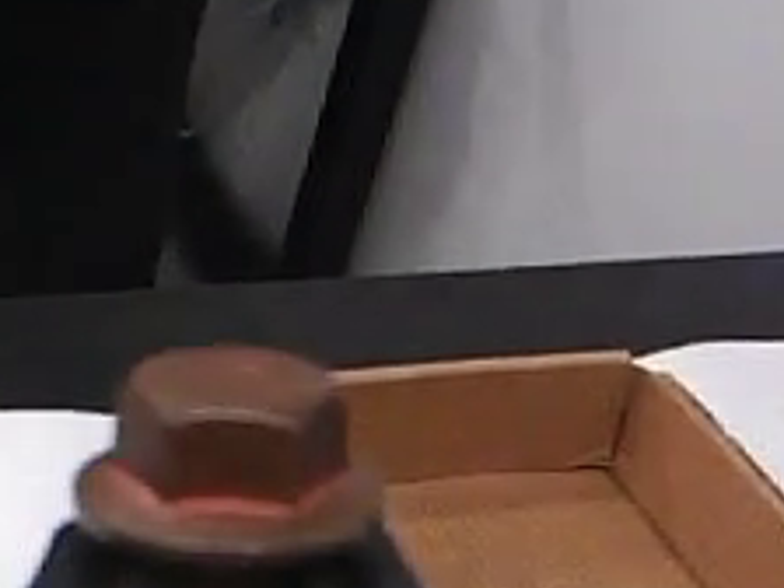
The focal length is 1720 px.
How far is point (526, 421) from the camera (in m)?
0.550
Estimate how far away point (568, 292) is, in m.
0.668
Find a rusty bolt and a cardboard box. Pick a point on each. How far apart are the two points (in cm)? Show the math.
Rusty bolt: pixel (229, 463), depth ≈ 10.8 cm
Cardboard box: pixel (600, 547), depth ≈ 53.0 cm
Difference in the image plane ≈ 15.9 cm
Depth difference = 53.0 - 10.8 = 42.2 cm
Straight-line distance = √(difference in the image plane² + depth difference²) = √(15.9² + 42.2²) = 45.1 cm
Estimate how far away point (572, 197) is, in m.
1.399
